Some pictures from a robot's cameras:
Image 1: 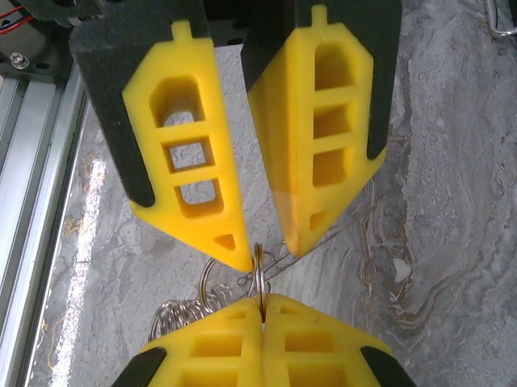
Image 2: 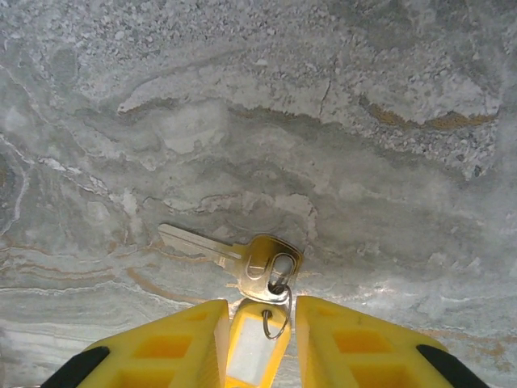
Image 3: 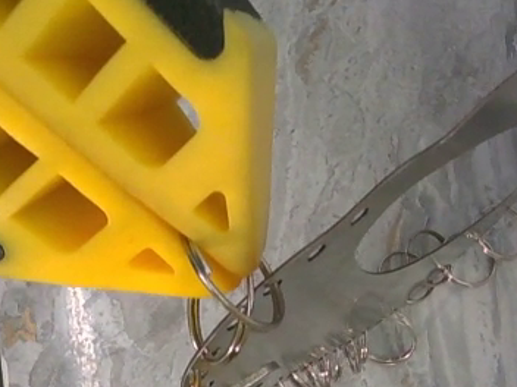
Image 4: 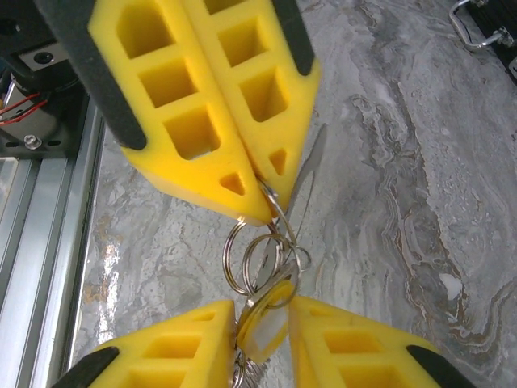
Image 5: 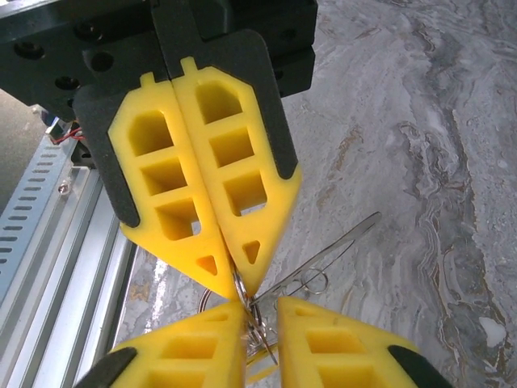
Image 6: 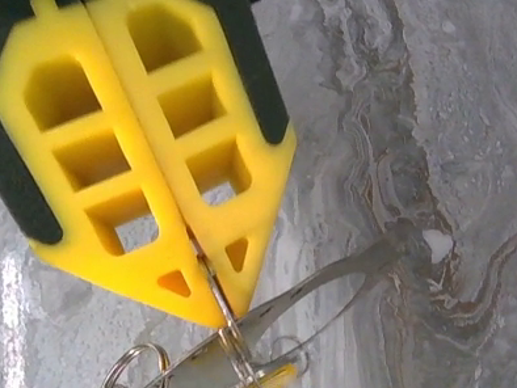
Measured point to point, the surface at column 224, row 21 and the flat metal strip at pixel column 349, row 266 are 225 mm apart.
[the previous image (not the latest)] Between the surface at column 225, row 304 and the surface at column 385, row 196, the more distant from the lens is the surface at column 385, row 196.
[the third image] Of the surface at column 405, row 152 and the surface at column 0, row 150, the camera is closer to the surface at column 0, row 150.
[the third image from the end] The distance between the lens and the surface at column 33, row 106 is 297 mm.
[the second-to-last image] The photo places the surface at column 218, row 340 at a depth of 69 mm.
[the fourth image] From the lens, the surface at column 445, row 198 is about 304 mm away.
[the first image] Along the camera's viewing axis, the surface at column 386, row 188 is 312 mm out.
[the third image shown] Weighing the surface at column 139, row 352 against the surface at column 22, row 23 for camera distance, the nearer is the surface at column 22, row 23.
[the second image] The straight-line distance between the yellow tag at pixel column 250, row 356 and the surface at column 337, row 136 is 86 mm.
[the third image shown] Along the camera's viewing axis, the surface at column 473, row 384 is 227 mm out.
